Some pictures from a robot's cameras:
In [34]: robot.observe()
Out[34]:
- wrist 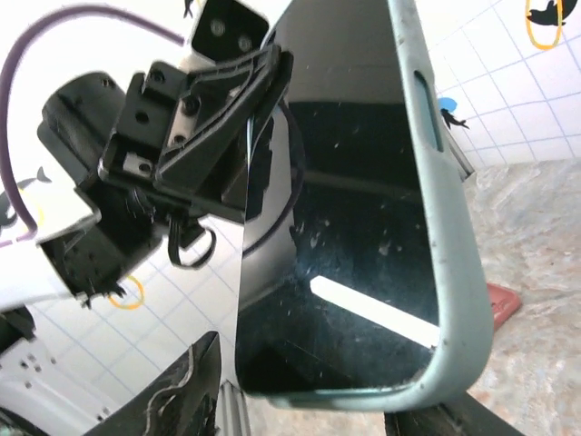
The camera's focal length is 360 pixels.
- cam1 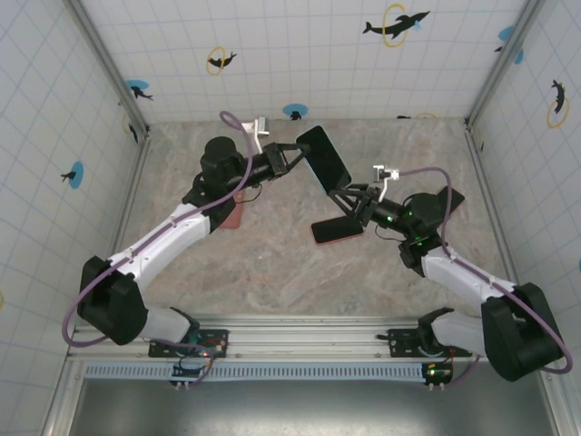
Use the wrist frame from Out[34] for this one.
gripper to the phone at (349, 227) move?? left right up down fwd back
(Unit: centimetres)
right 1.0, up 3.8 and back 0.3
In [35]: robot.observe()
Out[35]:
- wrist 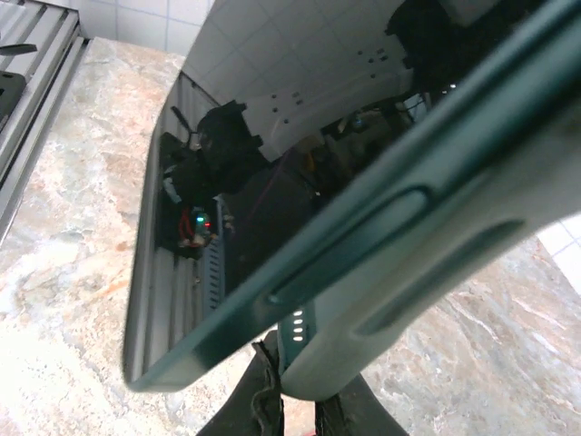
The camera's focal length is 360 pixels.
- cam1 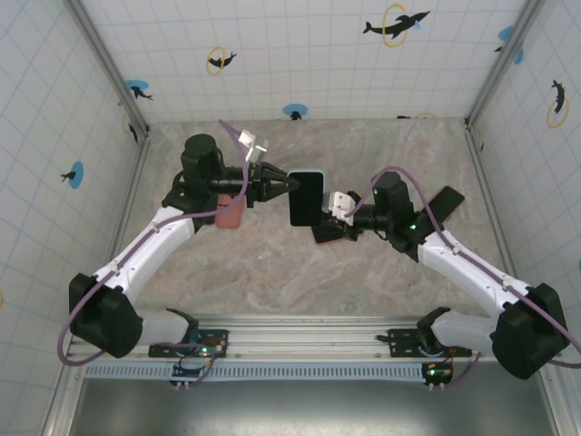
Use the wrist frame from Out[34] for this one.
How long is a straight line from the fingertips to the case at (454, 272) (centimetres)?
5.3
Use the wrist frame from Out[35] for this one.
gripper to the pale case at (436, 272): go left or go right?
right
